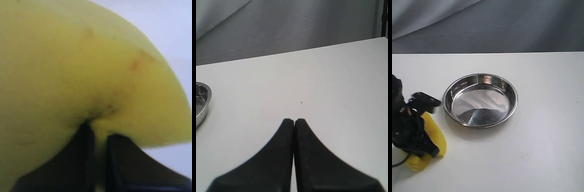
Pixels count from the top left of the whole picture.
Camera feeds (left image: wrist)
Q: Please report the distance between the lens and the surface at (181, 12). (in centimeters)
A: I'd say 11.6 centimeters.
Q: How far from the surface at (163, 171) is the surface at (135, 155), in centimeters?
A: Just about 1.4 centimeters.
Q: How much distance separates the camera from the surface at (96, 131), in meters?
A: About 0.099 meters.
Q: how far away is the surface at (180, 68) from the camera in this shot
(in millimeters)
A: The surface at (180, 68) sits about 128 millimeters away.
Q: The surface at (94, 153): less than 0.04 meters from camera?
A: Nope
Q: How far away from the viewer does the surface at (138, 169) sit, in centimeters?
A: Estimated at 6.4 centimeters.
